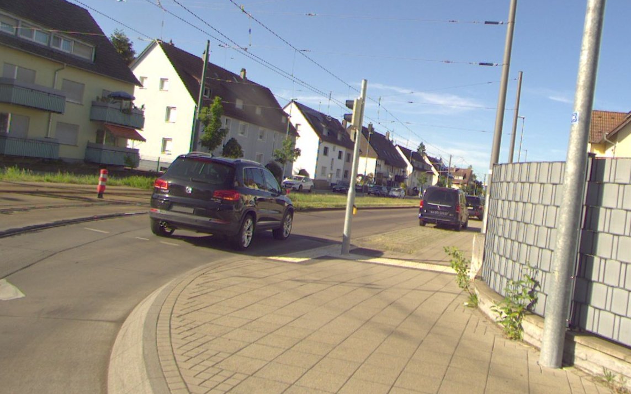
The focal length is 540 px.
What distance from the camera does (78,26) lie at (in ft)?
139

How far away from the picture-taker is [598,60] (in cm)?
421

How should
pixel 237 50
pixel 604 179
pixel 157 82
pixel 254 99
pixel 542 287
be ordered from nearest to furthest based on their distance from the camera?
pixel 604 179, pixel 542 287, pixel 237 50, pixel 157 82, pixel 254 99

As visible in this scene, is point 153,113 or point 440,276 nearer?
point 440,276

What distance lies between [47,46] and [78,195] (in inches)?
912

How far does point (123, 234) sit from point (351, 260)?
4.33m

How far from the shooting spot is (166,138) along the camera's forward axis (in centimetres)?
5198

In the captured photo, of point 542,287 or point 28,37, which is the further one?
point 28,37

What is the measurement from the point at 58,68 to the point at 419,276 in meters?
34.2

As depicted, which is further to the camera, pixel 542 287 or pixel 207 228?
pixel 207 228

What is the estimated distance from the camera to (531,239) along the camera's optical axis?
5190 mm

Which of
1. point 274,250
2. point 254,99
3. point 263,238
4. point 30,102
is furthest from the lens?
point 254,99

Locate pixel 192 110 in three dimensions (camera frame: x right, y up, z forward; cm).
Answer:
(-1092, 755, 5093)

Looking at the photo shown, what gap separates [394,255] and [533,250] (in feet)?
24.8

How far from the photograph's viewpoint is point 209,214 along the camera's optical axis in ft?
31.7

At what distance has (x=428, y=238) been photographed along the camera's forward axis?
18847 mm

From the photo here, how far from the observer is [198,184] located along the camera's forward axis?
9817 millimetres

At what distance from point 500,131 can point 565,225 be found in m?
13.8

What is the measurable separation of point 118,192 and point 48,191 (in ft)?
10.4

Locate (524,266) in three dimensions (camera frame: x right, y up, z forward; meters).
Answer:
(2.10, -0.67, 5.29)

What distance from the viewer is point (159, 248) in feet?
32.0

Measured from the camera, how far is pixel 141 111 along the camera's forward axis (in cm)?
4274

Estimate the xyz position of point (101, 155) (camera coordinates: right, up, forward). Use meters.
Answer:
(-14.54, 2.77, 39.63)
